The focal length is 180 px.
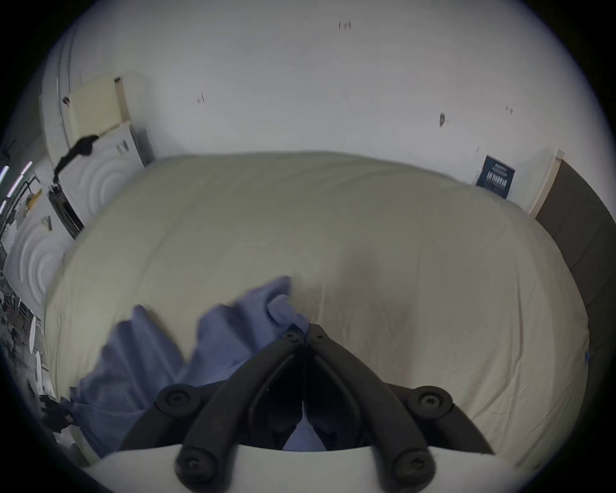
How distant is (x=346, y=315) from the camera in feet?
0.664

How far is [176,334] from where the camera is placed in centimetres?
18.4

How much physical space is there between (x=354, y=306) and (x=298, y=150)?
647 millimetres

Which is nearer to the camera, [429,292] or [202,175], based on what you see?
[429,292]

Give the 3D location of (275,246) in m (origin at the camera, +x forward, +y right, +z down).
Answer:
(0.281, -0.051, -0.001)

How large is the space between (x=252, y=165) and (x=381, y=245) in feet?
1.550

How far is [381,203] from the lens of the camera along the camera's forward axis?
35.1 centimetres

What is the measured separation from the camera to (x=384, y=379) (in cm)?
14.7

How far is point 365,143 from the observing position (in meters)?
0.568

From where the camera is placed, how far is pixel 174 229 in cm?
33.1

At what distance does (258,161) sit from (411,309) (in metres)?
0.593

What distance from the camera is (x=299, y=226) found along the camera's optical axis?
31.1cm

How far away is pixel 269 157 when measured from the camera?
0.579 m

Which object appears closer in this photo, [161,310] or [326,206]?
[161,310]

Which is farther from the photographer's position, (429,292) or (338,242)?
(338,242)

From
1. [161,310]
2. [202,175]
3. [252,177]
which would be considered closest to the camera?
[161,310]

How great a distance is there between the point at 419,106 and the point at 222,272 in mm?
719

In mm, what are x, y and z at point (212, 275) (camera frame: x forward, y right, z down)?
(248, -144, 43)

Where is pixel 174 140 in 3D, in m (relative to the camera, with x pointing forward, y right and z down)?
(0.776, -0.798, -0.636)

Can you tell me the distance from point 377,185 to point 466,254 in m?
0.254

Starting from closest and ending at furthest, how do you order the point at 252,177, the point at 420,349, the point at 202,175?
the point at 420,349 < the point at 252,177 < the point at 202,175

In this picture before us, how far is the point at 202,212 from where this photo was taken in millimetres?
365

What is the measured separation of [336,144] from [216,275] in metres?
0.602
